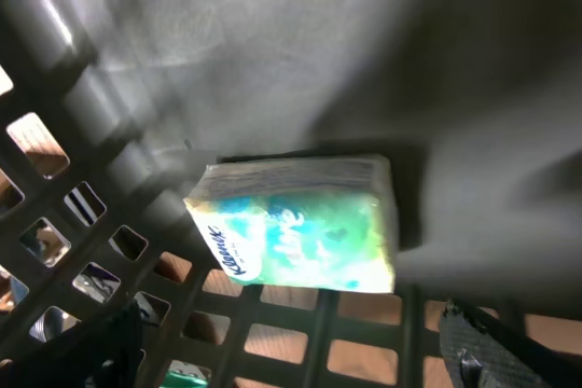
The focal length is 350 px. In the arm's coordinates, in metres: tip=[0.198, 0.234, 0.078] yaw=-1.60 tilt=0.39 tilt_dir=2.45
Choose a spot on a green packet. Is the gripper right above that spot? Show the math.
Green packet: pixel (295, 217)
Spot straight below the gripper: (310, 224)
Error right in the image ≈ -0.005 m
Error up in the image ≈ 0.002 m
Image right, in the arm's axes = (cos(yaw), sin(yaw)) = (cos(-1.60), sin(-1.60)) = (-0.029, -1.000)
Image up, in the arm's axes = (-sin(yaw), cos(yaw)) = (1.000, -0.029)
Move = error right · image right + error up · image up = -0.005 · (-0.029, -1.000) + 0.002 · (1.000, -0.029) = (0.002, 0.005) m
Goal = tip + move = (0.198, 0.234) + (0.002, 0.005) = (0.200, 0.239) m
Length of the move = √(0.002² + 0.005²) = 0.005 m
Lined up (within 0.02 m)? 0.005 < 0.02, so yes
